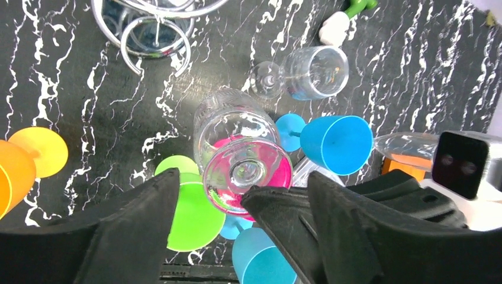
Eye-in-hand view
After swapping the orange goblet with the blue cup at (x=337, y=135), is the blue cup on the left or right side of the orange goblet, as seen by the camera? left
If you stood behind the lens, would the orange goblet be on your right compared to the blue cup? no
